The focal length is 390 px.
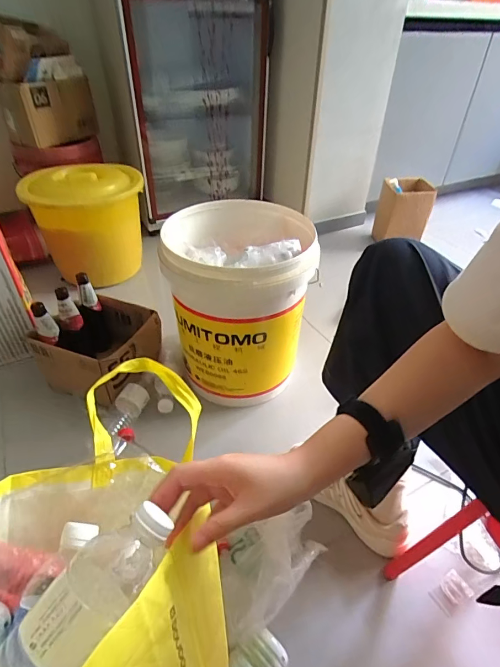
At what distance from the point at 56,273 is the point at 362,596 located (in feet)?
3.96

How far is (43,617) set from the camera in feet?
0.86

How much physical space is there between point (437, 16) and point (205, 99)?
0.71 meters

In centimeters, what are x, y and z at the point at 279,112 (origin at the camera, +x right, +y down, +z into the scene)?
(10.6, -79.2, 139.2)

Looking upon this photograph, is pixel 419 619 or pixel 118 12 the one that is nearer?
pixel 419 619

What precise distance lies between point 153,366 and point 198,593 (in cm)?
27.1

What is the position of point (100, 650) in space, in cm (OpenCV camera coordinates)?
(-9.2, 19.6, 24.0)

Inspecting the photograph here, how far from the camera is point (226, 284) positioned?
65.6 cm

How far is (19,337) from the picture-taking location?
923mm

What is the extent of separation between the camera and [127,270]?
1246 millimetres

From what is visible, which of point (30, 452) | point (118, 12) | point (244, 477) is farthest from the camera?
point (118, 12)

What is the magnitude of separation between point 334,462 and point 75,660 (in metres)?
0.23

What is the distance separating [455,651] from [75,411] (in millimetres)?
817

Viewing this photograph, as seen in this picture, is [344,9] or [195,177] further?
[195,177]

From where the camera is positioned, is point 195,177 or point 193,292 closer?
point 193,292

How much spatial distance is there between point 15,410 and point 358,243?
3.987ft

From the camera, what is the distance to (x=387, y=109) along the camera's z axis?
4.140ft

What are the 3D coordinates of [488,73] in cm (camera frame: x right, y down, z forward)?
(85.9, -93.5, 139.8)

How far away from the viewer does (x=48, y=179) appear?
105.3 cm

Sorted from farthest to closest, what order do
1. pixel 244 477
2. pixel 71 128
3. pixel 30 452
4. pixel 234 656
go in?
pixel 71 128, pixel 30 452, pixel 234 656, pixel 244 477

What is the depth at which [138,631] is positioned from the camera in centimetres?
26.5

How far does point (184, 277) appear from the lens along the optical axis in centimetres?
67.7

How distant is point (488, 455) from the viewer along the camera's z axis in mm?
450
